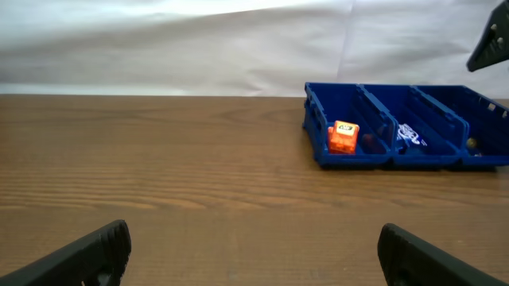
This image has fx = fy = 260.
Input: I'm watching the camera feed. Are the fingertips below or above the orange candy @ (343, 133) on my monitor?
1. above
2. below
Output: 2
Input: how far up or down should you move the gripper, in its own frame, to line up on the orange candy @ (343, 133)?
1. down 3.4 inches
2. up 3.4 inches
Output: 1
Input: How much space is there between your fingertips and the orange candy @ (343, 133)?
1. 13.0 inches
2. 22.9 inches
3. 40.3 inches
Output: 1
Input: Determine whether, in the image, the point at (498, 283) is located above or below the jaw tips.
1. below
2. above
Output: 1
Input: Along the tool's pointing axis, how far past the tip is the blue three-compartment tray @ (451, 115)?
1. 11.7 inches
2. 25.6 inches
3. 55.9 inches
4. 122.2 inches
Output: 1
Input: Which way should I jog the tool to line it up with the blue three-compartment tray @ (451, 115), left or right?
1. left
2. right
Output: 2
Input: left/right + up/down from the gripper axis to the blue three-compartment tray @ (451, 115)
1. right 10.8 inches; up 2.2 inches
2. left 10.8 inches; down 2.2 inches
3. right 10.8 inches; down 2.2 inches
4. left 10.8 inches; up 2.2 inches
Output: 3
